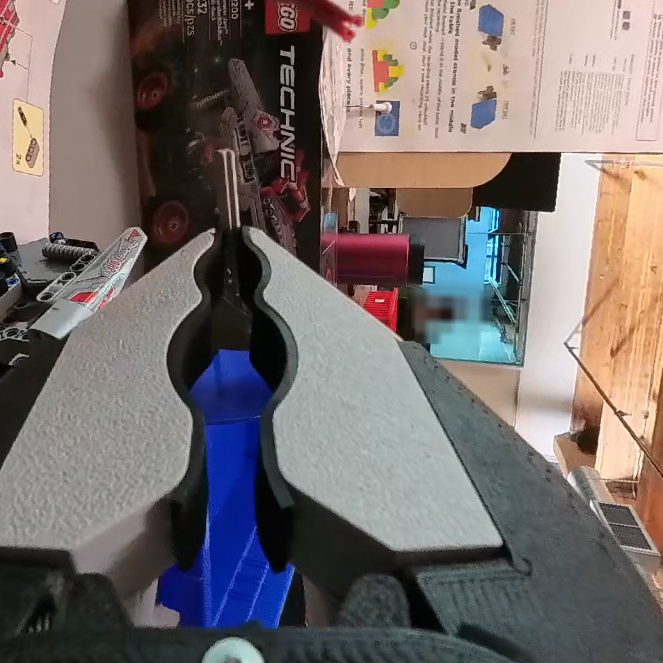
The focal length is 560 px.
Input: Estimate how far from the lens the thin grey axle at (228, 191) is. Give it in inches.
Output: Estimated at 5.1 in.
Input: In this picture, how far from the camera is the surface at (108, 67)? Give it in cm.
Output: 34.8 cm.
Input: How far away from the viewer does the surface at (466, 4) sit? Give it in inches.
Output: 20.1 in from the camera.
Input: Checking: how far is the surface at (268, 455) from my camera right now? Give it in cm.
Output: Estimated at 7.6 cm.
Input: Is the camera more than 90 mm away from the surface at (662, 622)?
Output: no
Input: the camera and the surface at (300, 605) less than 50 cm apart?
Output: no
